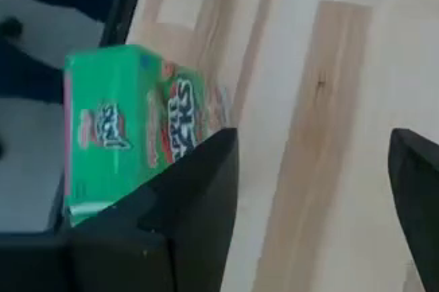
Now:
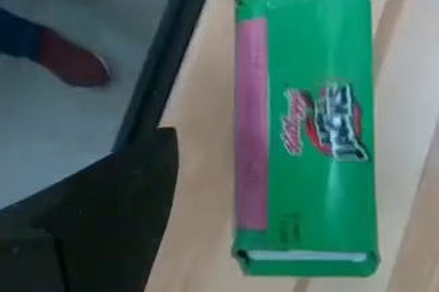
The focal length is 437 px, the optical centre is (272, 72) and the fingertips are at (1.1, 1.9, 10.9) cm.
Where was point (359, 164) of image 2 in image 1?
[123, 151]
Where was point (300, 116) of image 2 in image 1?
[87, 126]
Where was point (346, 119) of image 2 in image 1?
[113, 124]
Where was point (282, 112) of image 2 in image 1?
[78, 125]
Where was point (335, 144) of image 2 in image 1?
[106, 140]
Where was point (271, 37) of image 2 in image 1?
[78, 81]
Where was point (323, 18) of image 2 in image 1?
[108, 67]
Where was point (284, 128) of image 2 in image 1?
[79, 134]
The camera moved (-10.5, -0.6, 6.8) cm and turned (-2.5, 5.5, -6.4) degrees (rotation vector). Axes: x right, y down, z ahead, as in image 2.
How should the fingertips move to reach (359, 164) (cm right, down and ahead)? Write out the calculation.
Match in image 1: (123, 151)
Lens distortion: small
Without the rotation = (123, 151) rotated by (2.5, -5.5, 6.4) degrees = (68, 114)
Disparity in x = 68 - 359 = -291 px
Pixels from centre = 68 - 272 = -204 px
Depth = (focal length * move right - pixels from centre * move ahead) / disparity = (437 * (-10.5) - (-204) * 6.8) / (-291) = (-4588.5 - (-1387.2)) / (-291) = -3201.3 / (-291) = 11.0 cm
Right of the camera = (x - centre x) * depth / focal length = (359 - 272) * 11.0 / 437 = 2.2 cm
Down from the camera = (y - centre y) * depth / focal length = (164 - 72) * 11.0 / 437 = 2.3 cm
Offset = (right, down, depth) - fingertips = (2.2, 2.3, 11.0) - (1.1, 1.9, 10.9) = (1.1, 0.4, 0.1) cm
Would the fingertips close on that exact spot? yes
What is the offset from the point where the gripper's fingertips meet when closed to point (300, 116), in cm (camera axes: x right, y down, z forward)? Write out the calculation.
Match in image 1: (87, 126)
Lens distortion: small
Without the rotation = (87, 126) rotated by (2.5, -5.5, 6.4) degrees = (32, 85)
Disparity in x = 32 - 300 = -268 px
Pixels from centre = 32 - 272 = -240 px
Depth = (focal length * move right - pixels from centre * move ahead) / disparity = (437 * (-10.5) - (-240) * 6.8) / (-268) = (-4588.5 - (-1632)) / (-268) = -2956.5 / (-268) = 11.0 cm
Right of the camera = (x - centre x) * depth / focal length = (300 - 272) * 11.0 / 437 = 0.7 cm
Down from the camera = (y - centre y) * depth / focal length = (116 - 72) * 11.0 / 437 = 1.1 cm
Offset = (right, down, depth) - fingertips = (0.7, 1.1, 11.0) - (1.1, 1.9, 10.9) = (-0.4, -0.8, 0.1) cm
Would the fingertips close on that exact spot? yes
